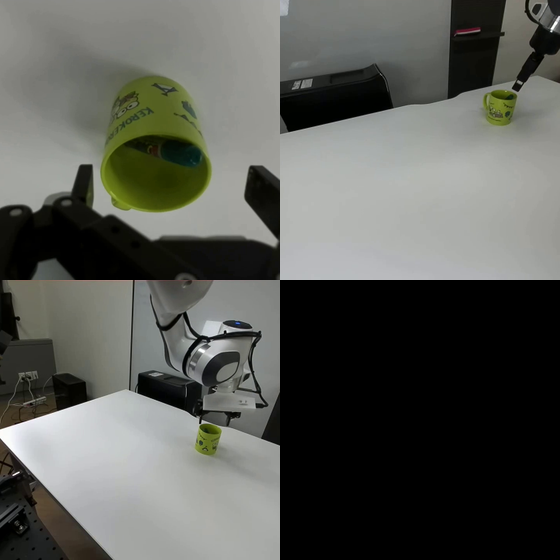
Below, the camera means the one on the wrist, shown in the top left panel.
Input: The cup near [157, 113] width? A rough figure will do. Reply in plain English.
Output: To grasp the cup near [157, 113], the gripper must open about 0.07 m.
Input: How long do you think the cup near [157, 113] is? A rough figure will do. Reply in plain English.
Output: The estimated length of the cup near [157, 113] is 0.12 m.
